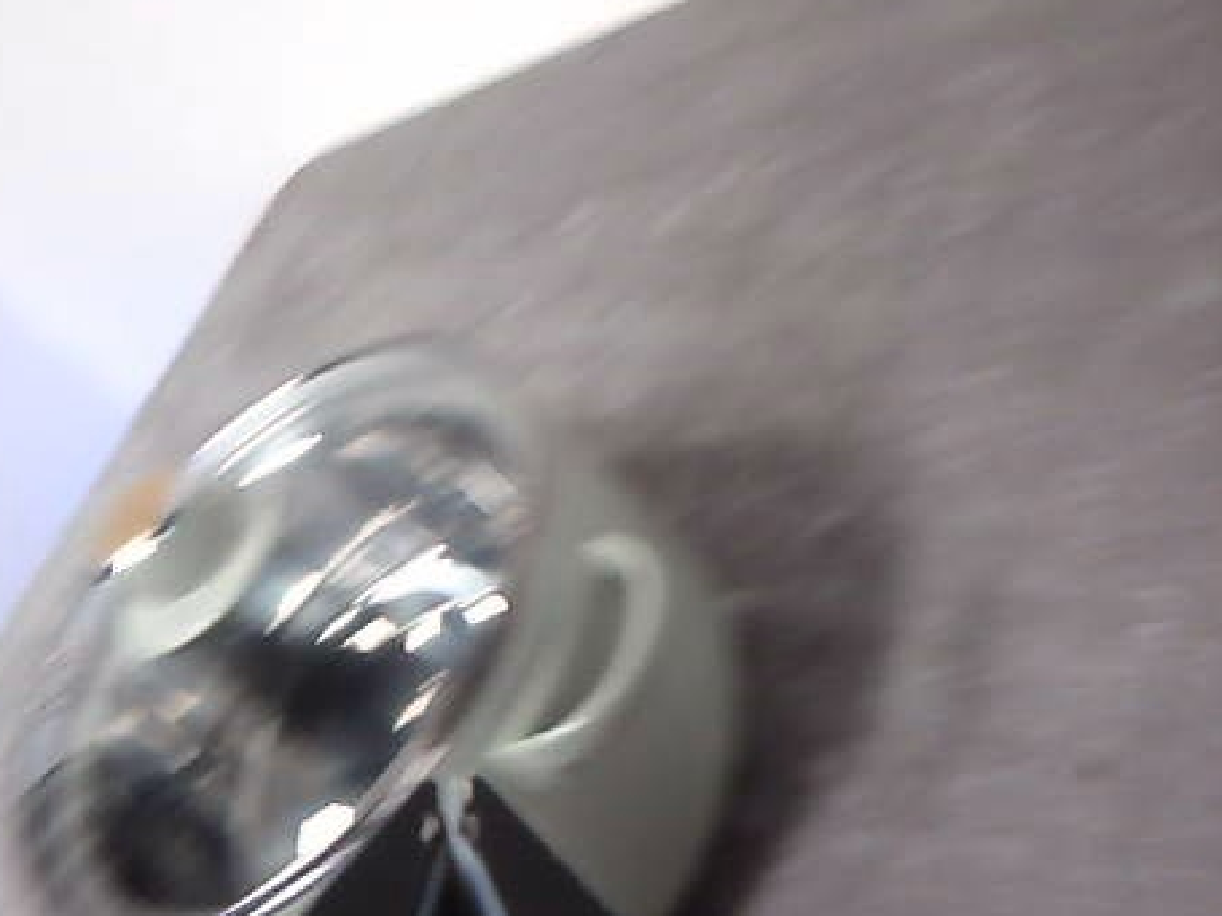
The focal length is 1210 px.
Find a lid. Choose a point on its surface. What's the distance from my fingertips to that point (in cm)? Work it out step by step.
Where the fingertips would meet: at (452, 810), depth ≈ 13.4 cm
Lid: at (267, 667), depth ≈ 51.5 cm
Forward = object depth − fingertip depth = 51.5 − 13.4 = 38.1 cm
Right of the fingertips ≈ -7.9 cm
Down from the fingertips ≈ 1.3 cm
Straight-line distance = √(forward² + right² + down²) = √(38.1² + (-7.9)² + 1.3²) = 38.9 cm
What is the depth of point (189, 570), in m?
0.378
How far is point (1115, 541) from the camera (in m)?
0.382
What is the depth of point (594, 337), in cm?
63.2
